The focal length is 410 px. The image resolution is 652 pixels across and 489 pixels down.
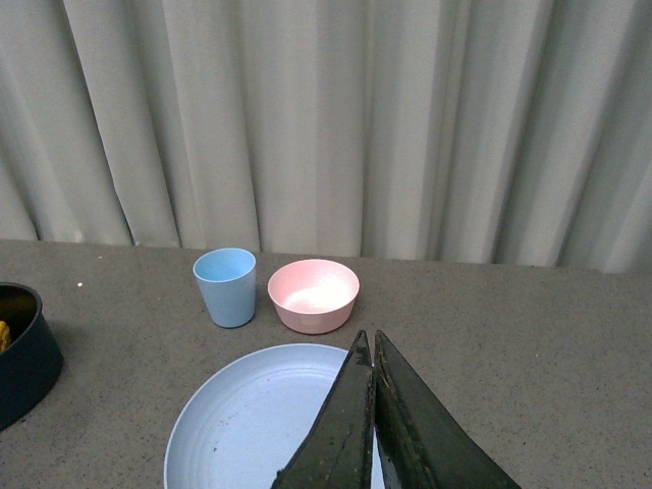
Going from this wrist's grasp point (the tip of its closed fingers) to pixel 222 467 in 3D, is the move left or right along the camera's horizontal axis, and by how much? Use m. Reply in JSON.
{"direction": "left", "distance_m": 0.101}

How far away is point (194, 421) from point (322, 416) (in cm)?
36.1

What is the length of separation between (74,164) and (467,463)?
73.1cm

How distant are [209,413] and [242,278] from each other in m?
0.155

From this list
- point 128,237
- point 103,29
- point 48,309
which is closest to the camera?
point 103,29

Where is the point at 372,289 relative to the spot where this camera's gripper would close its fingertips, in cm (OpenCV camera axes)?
(6.0, 3.7, 50.2)

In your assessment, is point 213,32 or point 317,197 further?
point 317,197

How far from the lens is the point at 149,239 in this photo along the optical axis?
711 mm

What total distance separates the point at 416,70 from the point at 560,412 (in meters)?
0.437

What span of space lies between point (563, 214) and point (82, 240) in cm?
82.0

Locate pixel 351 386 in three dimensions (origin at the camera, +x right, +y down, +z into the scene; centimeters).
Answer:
(0.5, 2.7, 7.8)

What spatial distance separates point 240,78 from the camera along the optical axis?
56.4 cm

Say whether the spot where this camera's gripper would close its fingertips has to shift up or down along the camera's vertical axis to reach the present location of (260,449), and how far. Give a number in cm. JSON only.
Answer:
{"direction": "down", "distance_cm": 16.4}

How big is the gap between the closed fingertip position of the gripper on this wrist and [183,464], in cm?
32.9

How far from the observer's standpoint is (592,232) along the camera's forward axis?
2.125ft

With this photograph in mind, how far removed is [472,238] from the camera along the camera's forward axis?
66.1 centimetres

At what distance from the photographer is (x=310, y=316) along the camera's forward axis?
19.15 inches

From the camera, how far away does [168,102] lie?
591 mm

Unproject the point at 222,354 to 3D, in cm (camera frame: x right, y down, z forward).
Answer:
(-12.6, 12.7, 49.2)

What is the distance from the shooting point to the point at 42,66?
55.5cm

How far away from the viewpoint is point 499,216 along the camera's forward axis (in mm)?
640

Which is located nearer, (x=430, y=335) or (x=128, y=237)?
(x=430, y=335)

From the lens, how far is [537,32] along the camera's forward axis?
500 mm

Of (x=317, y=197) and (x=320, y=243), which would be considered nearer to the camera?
(x=317, y=197)

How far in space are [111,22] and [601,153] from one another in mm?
700

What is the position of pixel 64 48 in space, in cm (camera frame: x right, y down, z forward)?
(-36.1, -27.7, 55.3)

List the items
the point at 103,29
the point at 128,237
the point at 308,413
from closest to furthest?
the point at 308,413 < the point at 103,29 < the point at 128,237
